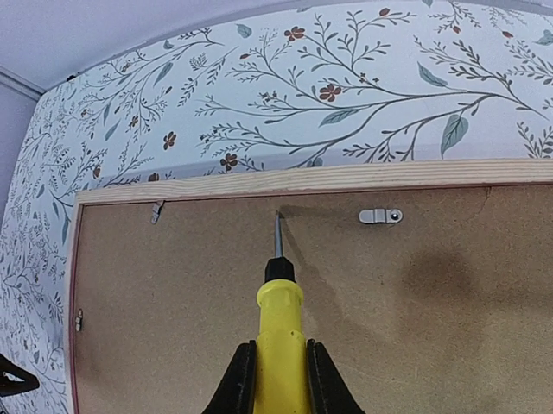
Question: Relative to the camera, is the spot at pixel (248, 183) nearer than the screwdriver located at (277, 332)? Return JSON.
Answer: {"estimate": false}

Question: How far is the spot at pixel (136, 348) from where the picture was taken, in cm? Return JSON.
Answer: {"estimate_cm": 20}

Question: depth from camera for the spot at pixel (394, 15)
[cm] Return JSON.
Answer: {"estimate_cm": 19}

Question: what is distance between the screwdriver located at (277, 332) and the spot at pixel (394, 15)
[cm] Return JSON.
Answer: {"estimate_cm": 24}

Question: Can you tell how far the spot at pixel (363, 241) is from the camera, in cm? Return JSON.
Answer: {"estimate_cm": 16}

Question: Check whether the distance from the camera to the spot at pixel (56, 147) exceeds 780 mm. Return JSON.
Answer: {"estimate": false}

